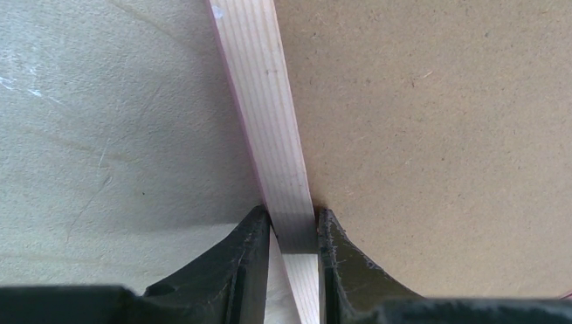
Find which of the spot at (x=311, y=146) and the spot at (x=485, y=162) lies farther from the camera.
Answer: The spot at (x=485, y=162).
What's the depth of the spot at (x=153, y=234) in this frame? I need it in millimeters.
Answer: ~142 millimeters.
Give the depth of the spot at (x=338, y=181) relative to the camera. I need it in millimeters.
Answer: ~142 millimeters.
How far from the camera would you say the spot at (x=258, y=169) is? I need it in millimeters.
Answer: ~124 millimeters.
Estimate the distance from the camera to the spot at (x=540, y=87). I need it in millimeters.
Answer: ~140 millimeters.
For this image, determine the depth of the spot at (x=561, y=199). I need it in millimeters.
Answer: ~193 millimeters.
how far between the spot at (x=258, y=169) and the spot at (x=540, y=87)
I need it in millimeters.
Answer: ~116 millimeters.
